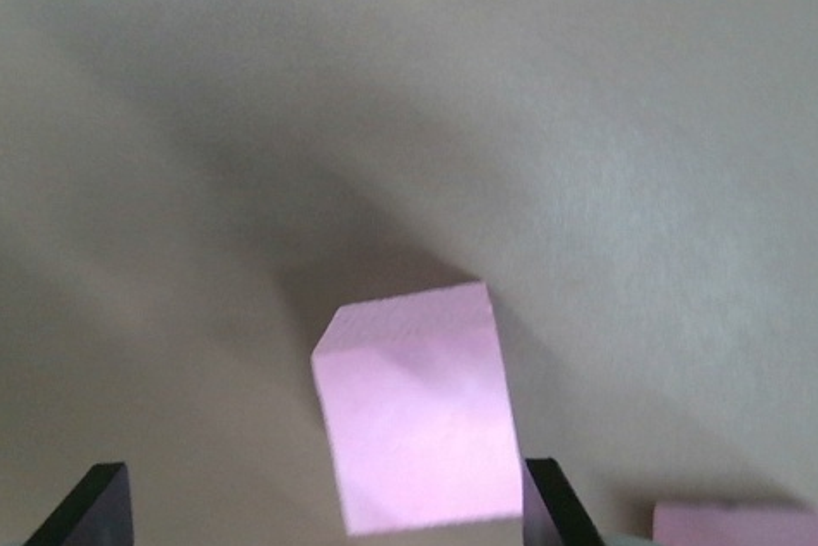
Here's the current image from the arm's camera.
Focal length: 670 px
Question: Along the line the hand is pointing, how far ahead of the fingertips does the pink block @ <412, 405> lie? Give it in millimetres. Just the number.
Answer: 47

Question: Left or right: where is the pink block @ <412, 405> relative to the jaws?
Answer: right

